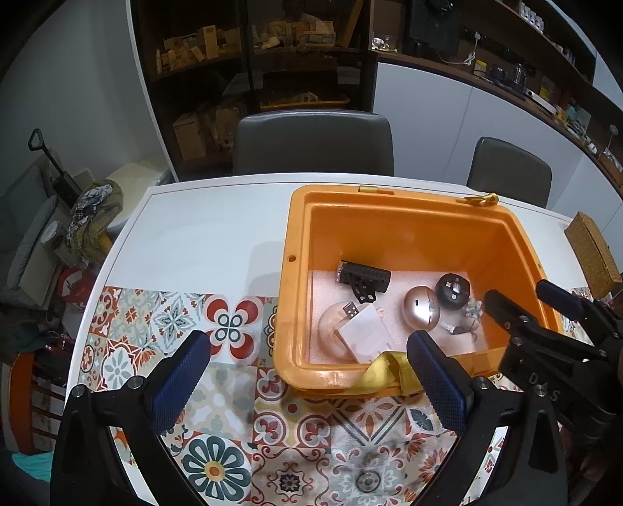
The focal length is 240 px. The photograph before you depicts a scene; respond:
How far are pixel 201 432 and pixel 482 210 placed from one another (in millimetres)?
444

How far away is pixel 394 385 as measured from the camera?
0.132 meters

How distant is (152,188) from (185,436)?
568 millimetres

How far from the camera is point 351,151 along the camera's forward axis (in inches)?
20.02

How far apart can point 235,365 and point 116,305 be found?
257 mm

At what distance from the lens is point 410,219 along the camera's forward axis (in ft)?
0.824

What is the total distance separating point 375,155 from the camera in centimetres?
51.3

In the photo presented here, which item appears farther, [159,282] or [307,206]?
[159,282]

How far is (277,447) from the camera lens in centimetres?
21.6

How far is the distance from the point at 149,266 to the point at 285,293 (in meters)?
0.332

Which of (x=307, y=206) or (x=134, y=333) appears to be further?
(x=134, y=333)

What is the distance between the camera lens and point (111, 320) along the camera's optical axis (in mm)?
301

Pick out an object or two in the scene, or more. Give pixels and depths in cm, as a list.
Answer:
- white adapter [366, 335]: 23.9 cm
- patterned tile mat [249, 409]: 24.3 cm
- silver puck [421, 308]: 27.3 cm
- white table [203, 234]: 40.4 cm
- yellow strap [386, 370]: 13.3 cm
- round black hub [453, 286]: 29.0 cm

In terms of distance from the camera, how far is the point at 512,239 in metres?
0.222

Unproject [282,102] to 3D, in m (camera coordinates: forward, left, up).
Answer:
(0.798, 0.107, 0.649)

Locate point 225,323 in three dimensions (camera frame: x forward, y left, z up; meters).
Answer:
(0.309, 0.114, -0.081)

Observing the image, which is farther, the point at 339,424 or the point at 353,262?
the point at 353,262

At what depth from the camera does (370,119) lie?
18.25 inches
